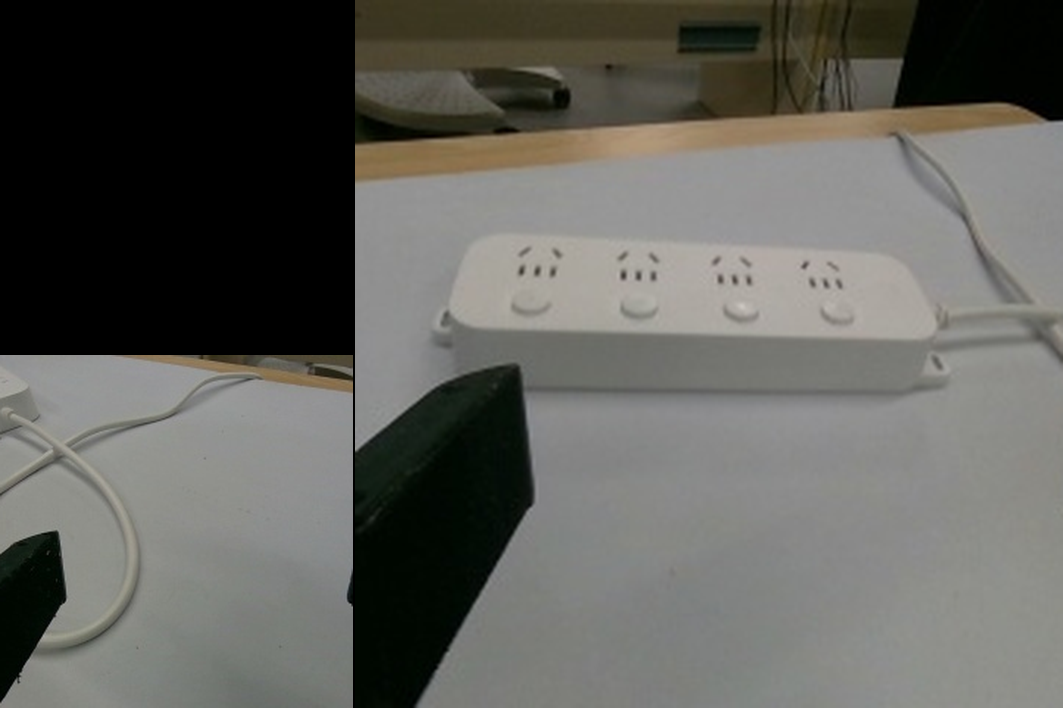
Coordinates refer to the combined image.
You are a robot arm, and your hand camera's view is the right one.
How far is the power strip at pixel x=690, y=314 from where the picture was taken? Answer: Estimated at 10.2 in.
